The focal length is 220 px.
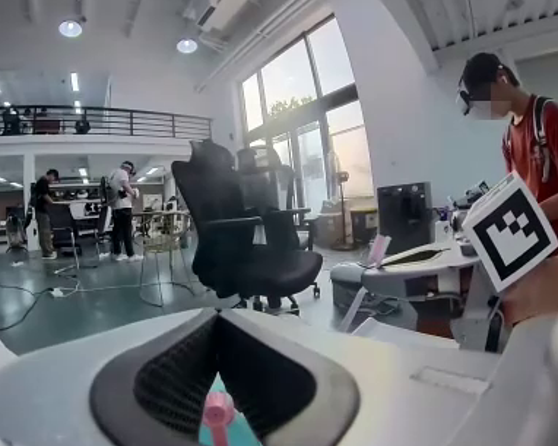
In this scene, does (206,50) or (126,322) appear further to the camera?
(206,50)

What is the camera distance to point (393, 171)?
10.868 ft

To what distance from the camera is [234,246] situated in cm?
115.4

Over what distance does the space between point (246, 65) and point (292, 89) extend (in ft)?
5.053

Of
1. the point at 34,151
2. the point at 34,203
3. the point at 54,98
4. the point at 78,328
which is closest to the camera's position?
the point at 78,328

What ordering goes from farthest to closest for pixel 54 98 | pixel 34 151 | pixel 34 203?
pixel 54 98
pixel 34 151
pixel 34 203

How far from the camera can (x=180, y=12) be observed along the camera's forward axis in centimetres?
355.0

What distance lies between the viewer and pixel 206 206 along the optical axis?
108.0 centimetres

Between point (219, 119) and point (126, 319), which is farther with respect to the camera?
point (219, 119)

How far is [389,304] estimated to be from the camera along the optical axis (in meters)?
1.488

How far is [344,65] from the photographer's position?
3731 millimetres

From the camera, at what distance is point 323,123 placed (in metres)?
4.235

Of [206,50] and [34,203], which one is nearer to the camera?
[34,203]

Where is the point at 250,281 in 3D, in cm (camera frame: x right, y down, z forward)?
(-10.6, 23.3, 86.7)

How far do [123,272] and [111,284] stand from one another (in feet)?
1.368

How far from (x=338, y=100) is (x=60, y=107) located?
20.691 ft

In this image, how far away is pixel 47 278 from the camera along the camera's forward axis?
5.418 ft

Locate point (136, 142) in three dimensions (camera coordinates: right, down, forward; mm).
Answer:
(-3317, -1942, 4286)

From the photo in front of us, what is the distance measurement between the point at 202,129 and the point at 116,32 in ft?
11.948

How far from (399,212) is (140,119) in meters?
5.747

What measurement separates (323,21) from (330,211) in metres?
3.935

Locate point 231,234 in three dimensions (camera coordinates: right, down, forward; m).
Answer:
(-0.245, 0.064, 1.144)

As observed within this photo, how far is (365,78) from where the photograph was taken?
3.257 m
